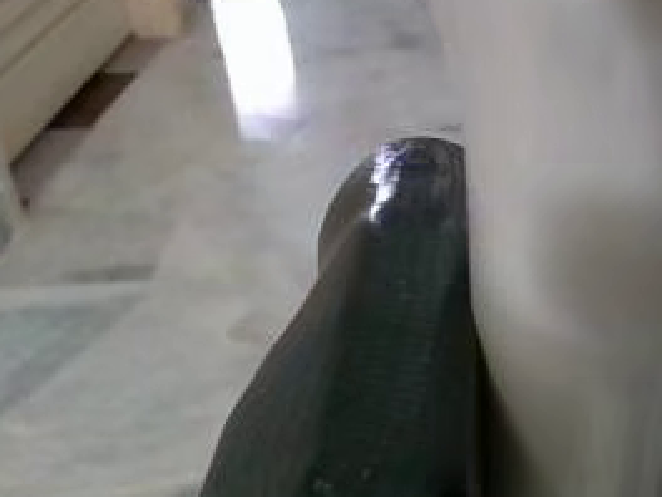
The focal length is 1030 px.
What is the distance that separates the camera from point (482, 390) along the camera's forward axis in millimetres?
71

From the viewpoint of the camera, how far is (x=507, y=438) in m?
0.072

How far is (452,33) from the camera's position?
5.7 centimetres

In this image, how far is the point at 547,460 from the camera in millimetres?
71

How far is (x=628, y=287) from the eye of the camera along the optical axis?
0.190 feet

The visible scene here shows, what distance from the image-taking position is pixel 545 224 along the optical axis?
58mm

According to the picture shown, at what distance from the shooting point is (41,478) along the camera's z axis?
1.174 metres
